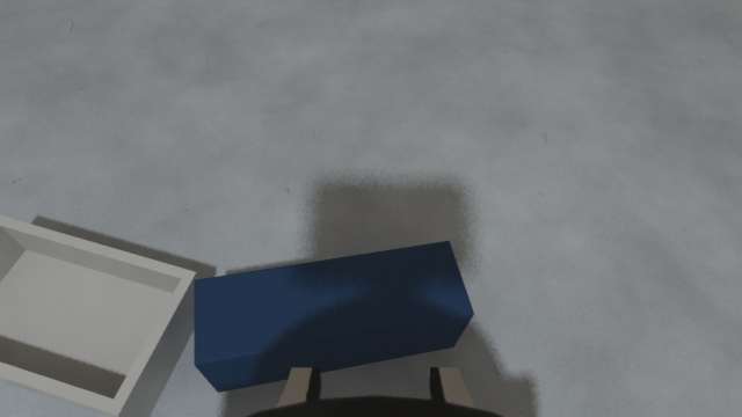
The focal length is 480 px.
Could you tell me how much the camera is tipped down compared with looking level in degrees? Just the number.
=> 56
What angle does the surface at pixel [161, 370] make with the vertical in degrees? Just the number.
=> 0
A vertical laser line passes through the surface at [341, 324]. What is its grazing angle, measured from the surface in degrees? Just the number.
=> 90
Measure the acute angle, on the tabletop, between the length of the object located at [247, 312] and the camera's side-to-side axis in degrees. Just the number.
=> 12
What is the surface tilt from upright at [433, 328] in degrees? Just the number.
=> 0
